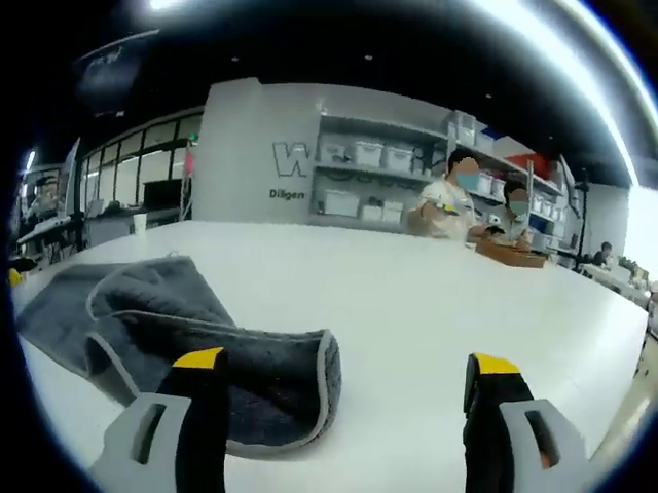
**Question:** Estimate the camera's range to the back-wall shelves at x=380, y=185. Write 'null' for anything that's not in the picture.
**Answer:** 2.70 m.

